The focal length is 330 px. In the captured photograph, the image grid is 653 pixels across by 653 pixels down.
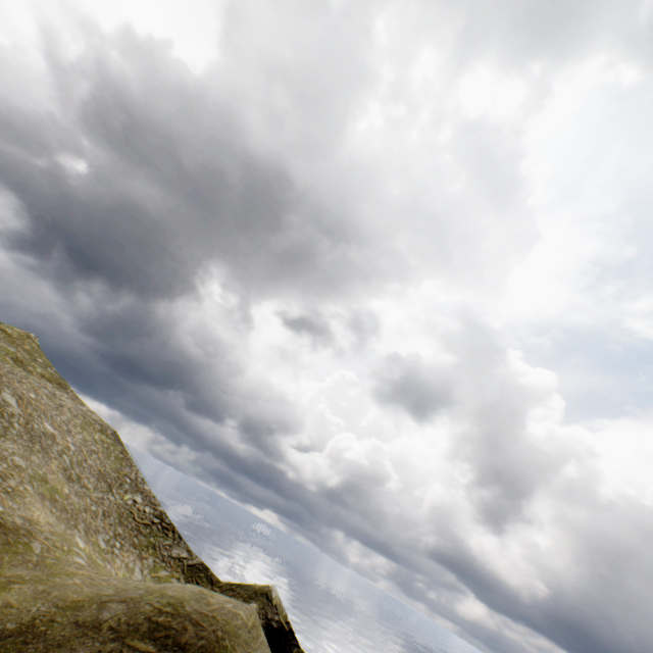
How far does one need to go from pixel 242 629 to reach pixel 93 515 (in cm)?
2413

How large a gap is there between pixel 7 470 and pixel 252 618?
784 inches

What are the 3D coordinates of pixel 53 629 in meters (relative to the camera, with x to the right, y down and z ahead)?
(-10.26, 11.37, 12.27)

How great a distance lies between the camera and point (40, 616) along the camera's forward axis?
12.7 metres

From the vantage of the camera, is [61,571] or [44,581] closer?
[44,581]

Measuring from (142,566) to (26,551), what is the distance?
1888cm

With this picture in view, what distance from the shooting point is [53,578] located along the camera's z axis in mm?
15359

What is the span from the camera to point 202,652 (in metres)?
12.7

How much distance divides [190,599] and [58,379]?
2045 inches

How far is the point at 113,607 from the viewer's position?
13.8m

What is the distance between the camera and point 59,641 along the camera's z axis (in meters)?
11.9

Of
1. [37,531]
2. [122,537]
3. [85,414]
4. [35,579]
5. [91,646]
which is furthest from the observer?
[85,414]

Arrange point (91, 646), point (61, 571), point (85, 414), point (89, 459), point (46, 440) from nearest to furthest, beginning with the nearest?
point (91, 646)
point (61, 571)
point (46, 440)
point (89, 459)
point (85, 414)

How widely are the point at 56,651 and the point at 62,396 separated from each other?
145 ft

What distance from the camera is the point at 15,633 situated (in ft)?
38.7

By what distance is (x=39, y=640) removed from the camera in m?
11.8

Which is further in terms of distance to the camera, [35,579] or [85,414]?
[85,414]

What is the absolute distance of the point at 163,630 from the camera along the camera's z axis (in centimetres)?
1321

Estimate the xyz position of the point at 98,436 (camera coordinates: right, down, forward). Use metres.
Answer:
(-29.33, 14.11, 42.00)

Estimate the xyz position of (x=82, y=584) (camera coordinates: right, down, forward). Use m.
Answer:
(-11.59, 12.22, 15.48)

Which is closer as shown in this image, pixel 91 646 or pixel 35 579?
pixel 91 646

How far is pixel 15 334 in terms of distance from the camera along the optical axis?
5516 cm

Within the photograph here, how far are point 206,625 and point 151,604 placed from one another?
2.64 m
